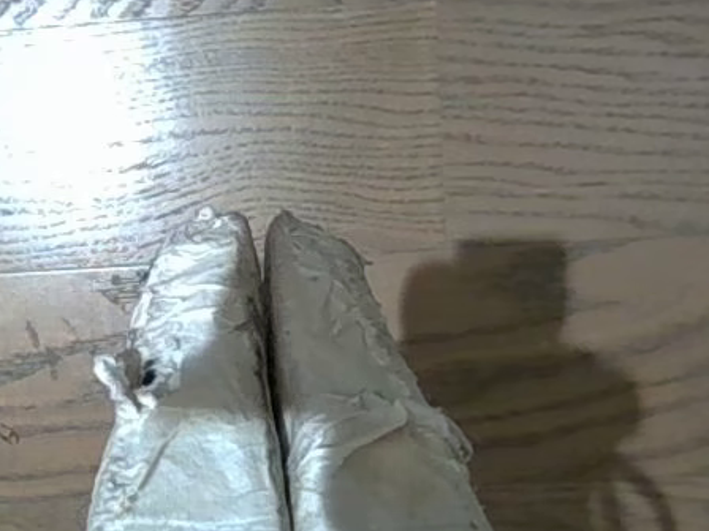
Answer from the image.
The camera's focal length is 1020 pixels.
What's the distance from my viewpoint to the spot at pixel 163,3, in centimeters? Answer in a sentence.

Looking through the camera, the spot at pixel 163,3 is about 53 centimeters away.

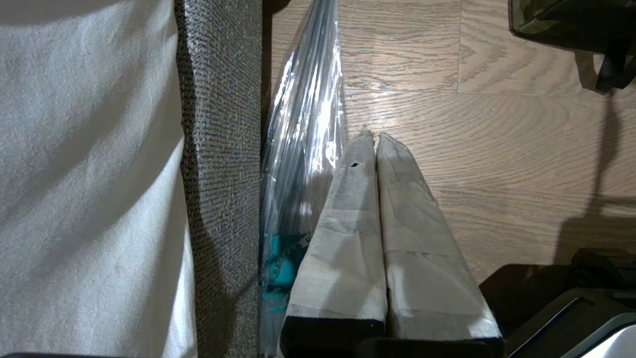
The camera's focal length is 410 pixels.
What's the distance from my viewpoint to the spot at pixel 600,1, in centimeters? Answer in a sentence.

Looking through the camera, the spot at pixel 600,1 is about 39 centimeters away.

